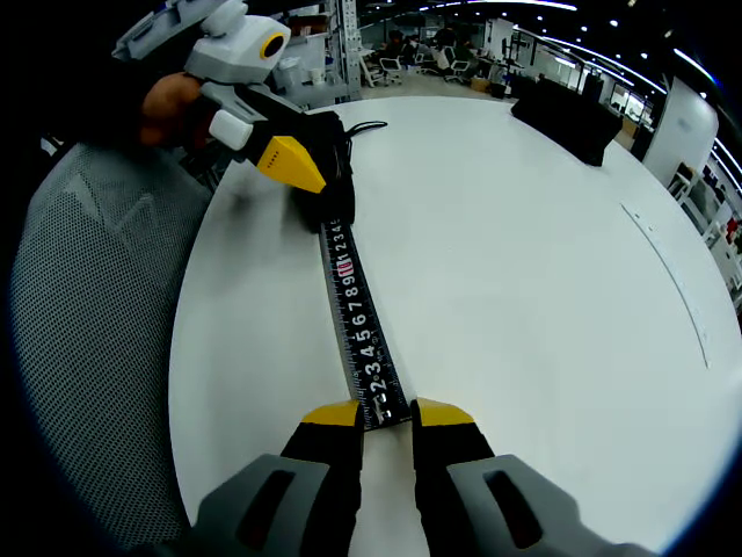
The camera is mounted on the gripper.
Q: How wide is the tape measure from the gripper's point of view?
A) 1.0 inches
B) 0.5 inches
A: A
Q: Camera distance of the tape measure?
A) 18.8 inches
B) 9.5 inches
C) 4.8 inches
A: C
